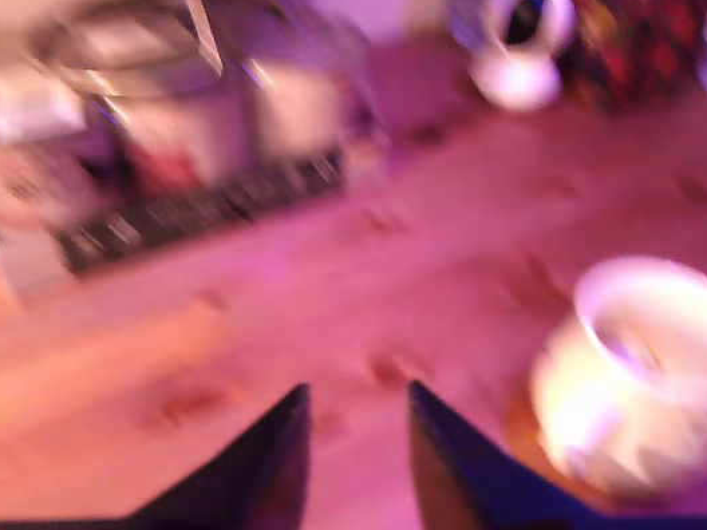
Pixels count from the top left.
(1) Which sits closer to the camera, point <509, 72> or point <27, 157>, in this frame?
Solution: point <27, 157>
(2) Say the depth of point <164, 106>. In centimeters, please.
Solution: 39.3
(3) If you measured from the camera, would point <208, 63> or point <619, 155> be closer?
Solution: point <208, 63>
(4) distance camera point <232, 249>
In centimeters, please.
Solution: 46.4
